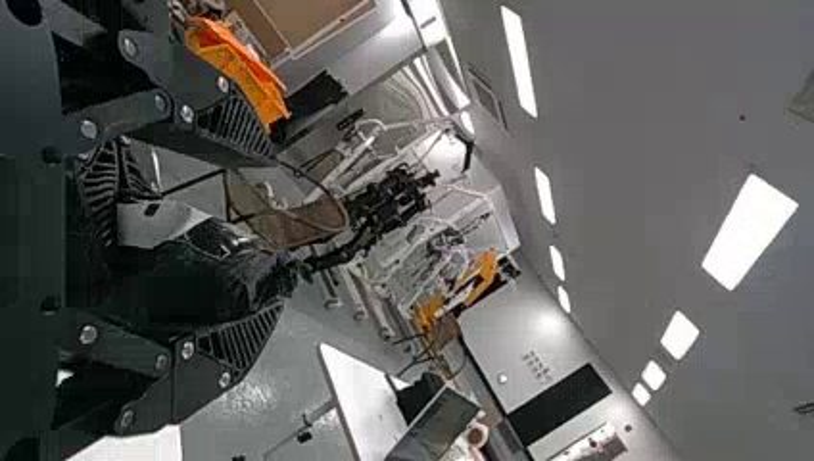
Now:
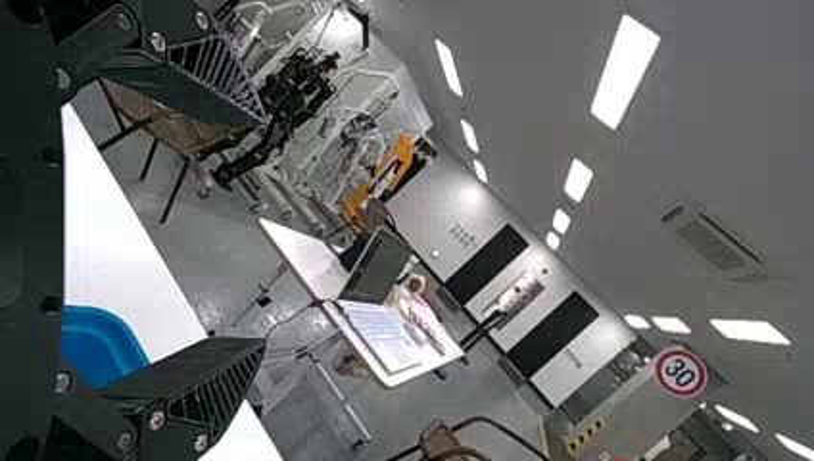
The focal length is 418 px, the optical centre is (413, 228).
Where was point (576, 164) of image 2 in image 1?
[679, 317]
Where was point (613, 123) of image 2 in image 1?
[729, 283]
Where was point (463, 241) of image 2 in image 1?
[536, 371]
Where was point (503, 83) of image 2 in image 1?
[601, 219]
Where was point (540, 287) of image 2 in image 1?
[621, 446]
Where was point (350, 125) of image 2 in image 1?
[437, 238]
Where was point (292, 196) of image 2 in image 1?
[368, 297]
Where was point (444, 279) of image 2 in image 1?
[508, 410]
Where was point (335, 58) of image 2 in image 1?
[434, 176]
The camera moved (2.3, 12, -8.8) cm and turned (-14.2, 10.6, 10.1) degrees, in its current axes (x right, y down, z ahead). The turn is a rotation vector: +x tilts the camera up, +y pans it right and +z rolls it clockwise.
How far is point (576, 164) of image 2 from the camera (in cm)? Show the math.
In image 1: (679, 317)
Lens distortion: small
Without the rotation = (679, 317) rotated by (14.2, -10.6, -10.1) degrees = (581, 172)
Disparity in y = 172 - 164 = 8 px, too small to triangulate
Depth by eye ≈ 479.6 cm
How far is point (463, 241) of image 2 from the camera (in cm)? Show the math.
In image 1: (536, 371)
Lens distortion: small
Without the rotation = (536, 371) rotated by (14.2, -10.6, -10.1) degrees = (464, 244)
Disparity in y = 244 - 241 = 3 px, too small to triangulate
Depth by eye ≈ 781.6 cm
